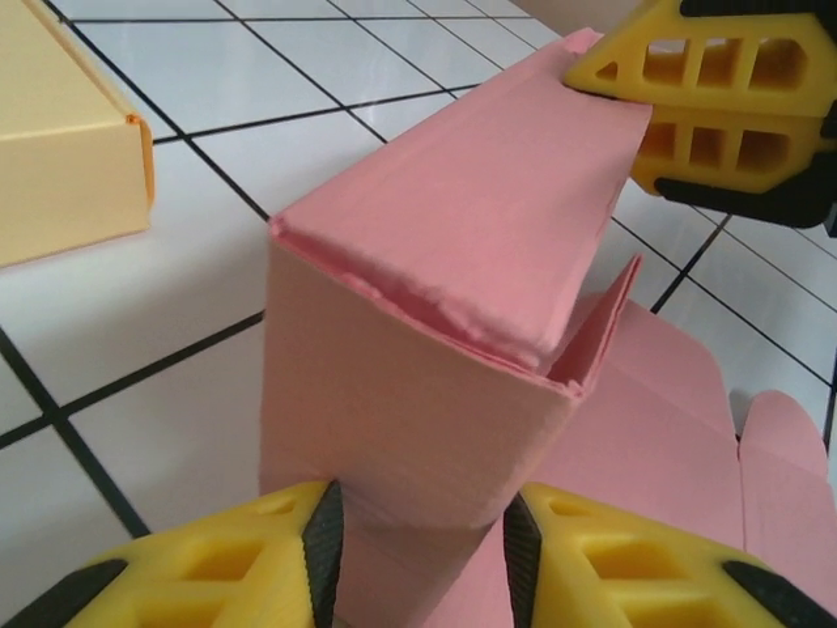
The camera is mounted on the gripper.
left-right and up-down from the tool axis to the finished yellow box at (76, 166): left 4 inches; up 2 inches
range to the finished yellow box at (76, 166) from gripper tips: 6 inches
